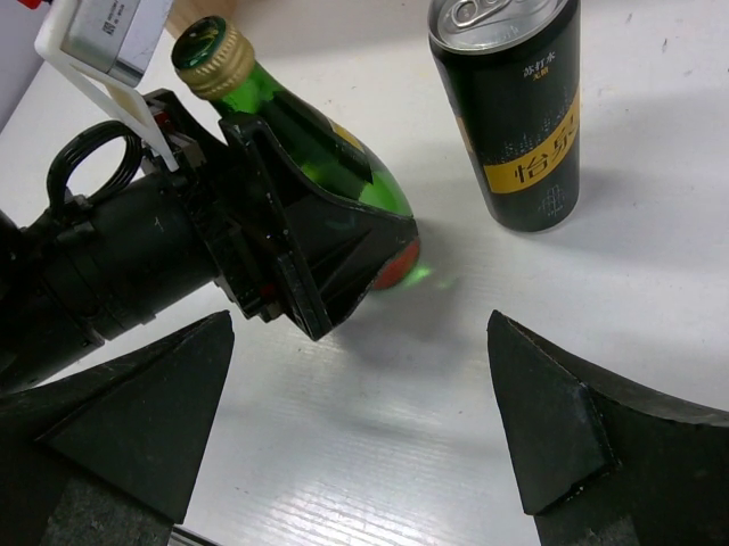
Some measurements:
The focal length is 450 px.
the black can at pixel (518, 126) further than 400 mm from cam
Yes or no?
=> No.
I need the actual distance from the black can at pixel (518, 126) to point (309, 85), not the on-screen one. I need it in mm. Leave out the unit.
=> 283
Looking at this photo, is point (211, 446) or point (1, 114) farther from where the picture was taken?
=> point (1, 114)
